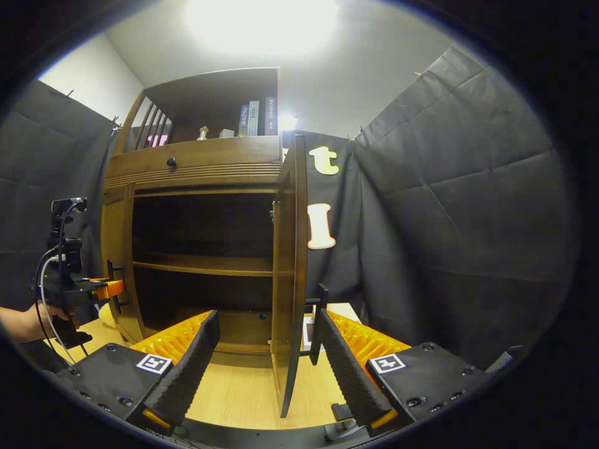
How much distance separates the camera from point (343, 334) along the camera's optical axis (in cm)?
11.5

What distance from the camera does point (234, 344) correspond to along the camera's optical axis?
0.528m

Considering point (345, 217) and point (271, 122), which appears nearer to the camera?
point (271, 122)

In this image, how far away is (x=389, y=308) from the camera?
0.897 meters

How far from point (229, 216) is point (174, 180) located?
1.445 ft

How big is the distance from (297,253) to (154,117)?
100.8 centimetres

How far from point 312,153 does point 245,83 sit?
899 millimetres

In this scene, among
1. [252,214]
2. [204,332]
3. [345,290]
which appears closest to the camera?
[204,332]

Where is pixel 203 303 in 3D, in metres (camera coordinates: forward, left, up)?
(0.828, 0.462, -0.444)

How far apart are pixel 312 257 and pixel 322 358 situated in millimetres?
724

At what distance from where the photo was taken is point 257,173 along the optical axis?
0.473 m

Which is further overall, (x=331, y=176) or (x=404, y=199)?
(x=331, y=176)

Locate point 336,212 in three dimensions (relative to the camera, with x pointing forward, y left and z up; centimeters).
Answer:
(128.4, -24.3, 8.5)

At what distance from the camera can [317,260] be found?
1190 millimetres

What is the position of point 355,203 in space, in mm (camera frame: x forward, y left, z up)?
(1342, -394, 163)

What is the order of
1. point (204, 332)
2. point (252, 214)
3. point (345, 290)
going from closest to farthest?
point (204, 332) → point (252, 214) → point (345, 290)

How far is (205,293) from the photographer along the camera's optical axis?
836mm

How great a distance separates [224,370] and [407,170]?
47.75 inches

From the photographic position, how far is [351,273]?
1.220m

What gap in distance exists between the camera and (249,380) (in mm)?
370

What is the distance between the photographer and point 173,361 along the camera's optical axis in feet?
0.216

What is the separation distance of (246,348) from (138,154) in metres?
0.771
